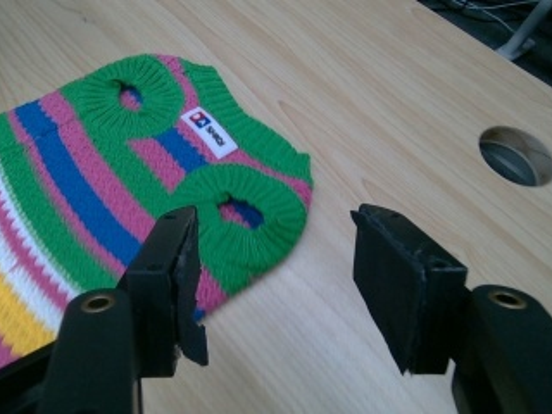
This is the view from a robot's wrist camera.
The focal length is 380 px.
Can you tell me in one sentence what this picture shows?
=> A colorful striped knitted garment lies on a light wood-grain table, with the two black jaws of a gripper in the foreground.
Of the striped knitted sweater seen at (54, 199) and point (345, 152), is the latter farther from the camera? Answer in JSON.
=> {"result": true}
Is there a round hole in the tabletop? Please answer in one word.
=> Yes
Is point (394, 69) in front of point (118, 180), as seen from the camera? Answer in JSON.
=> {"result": false}
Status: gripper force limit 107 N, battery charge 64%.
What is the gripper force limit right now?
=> The gripper force limit is 107 N.
